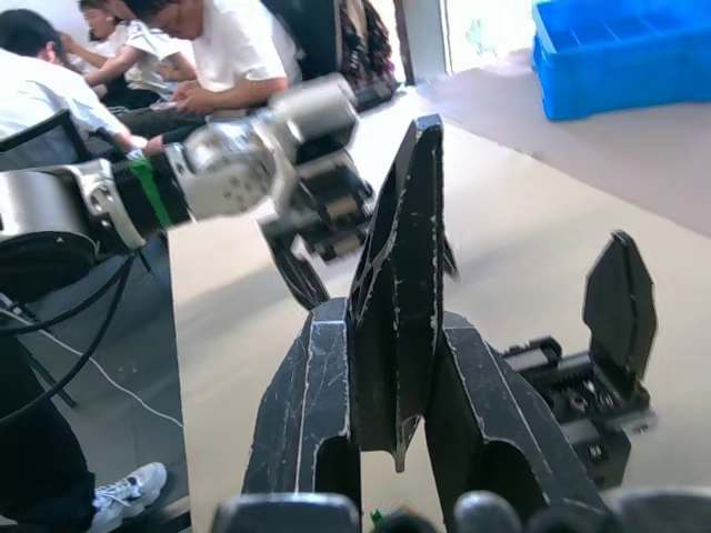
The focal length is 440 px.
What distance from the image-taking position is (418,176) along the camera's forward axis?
0.222 ft

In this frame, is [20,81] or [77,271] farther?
[20,81]

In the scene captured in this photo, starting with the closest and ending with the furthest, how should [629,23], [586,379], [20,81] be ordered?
[586,379] → [629,23] → [20,81]

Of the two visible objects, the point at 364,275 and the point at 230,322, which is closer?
the point at 364,275

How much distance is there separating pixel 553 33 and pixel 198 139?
1.859ft

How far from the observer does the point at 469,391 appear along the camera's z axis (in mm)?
64

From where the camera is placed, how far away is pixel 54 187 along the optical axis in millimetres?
291

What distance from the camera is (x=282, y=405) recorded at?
6.2cm

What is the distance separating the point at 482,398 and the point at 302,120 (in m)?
0.240

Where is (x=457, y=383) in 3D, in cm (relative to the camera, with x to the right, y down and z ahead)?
(1.5, 1.8, 6.6)

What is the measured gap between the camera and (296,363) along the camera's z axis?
0.224 feet

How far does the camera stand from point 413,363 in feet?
0.239

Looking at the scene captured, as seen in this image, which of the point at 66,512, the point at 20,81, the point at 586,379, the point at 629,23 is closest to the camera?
the point at 586,379

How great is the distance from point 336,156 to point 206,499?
22.2 cm

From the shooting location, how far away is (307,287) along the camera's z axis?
1.025ft

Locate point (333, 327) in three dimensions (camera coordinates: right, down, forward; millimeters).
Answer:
(-4, 11, 75)

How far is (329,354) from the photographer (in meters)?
0.069

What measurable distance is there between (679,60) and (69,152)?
4.714 feet

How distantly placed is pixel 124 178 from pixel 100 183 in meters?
0.016

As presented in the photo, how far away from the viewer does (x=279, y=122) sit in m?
0.278

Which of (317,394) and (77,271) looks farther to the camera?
(77,271)

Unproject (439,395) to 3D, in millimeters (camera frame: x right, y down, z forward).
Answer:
(14, 22, 72)

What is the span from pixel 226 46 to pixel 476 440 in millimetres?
1442
